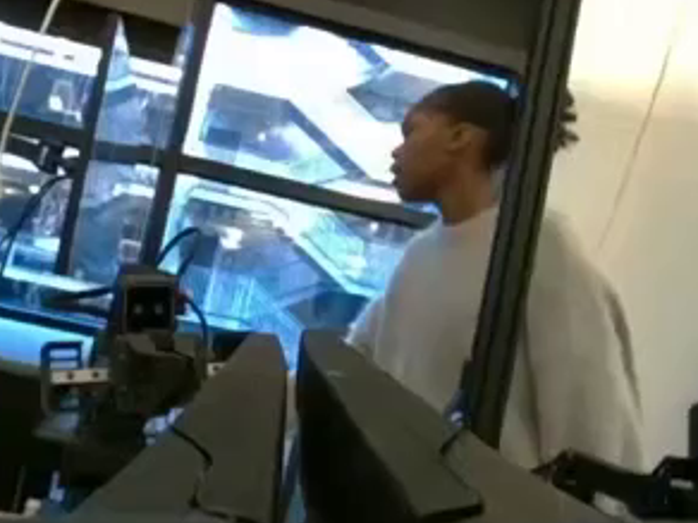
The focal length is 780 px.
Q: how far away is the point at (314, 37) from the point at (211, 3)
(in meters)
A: I'd say 0.518 meters.
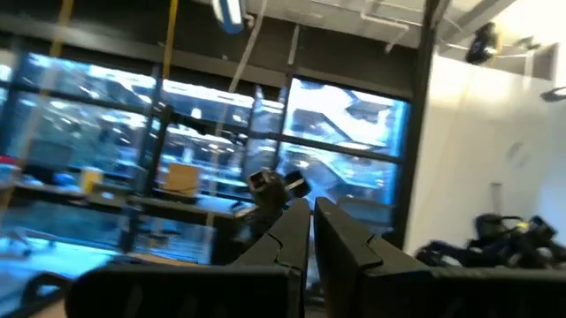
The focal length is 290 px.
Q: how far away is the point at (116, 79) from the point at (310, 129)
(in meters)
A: I'd say 2.439 meters.
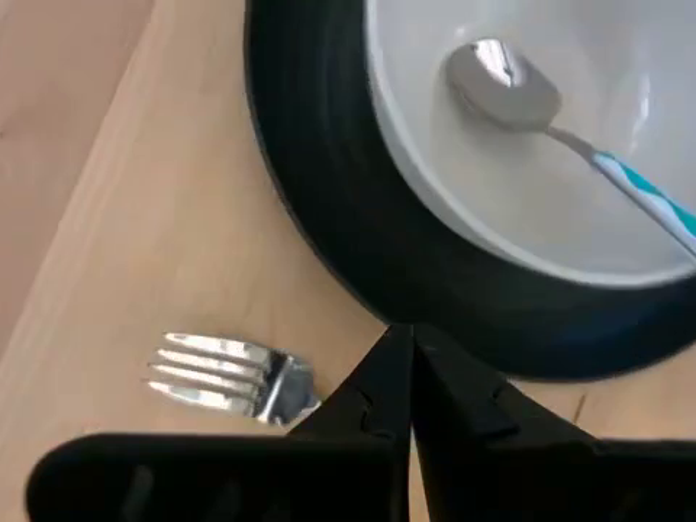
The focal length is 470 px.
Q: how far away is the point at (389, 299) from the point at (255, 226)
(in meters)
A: I'd say 0.065 meters.
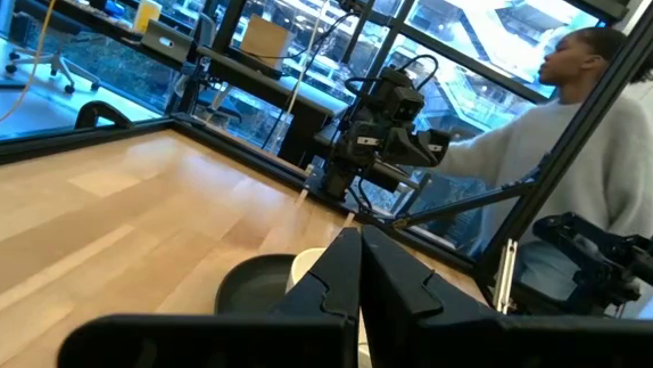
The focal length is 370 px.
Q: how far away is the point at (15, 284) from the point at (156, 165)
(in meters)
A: I'd say 0.322 meters.
